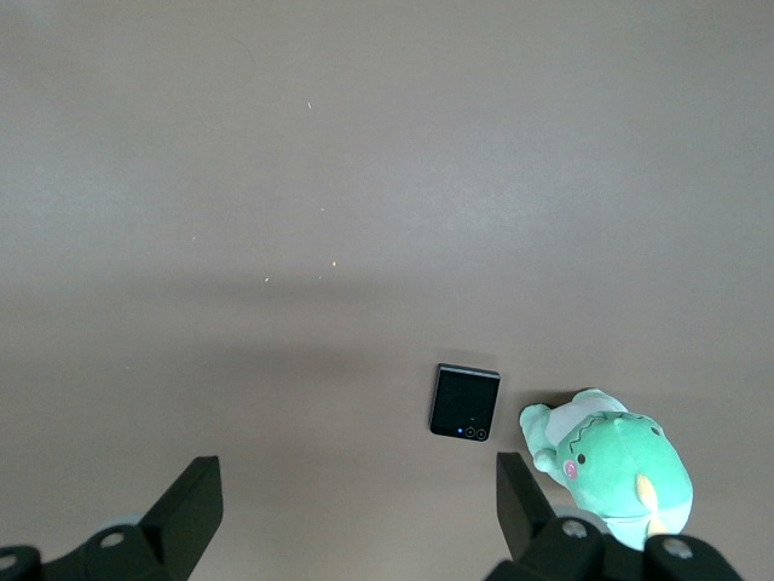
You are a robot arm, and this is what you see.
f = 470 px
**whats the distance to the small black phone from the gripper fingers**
About 392 mm straight-line.

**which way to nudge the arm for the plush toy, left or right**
I'd say right.

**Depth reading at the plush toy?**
Close to 387 mm.

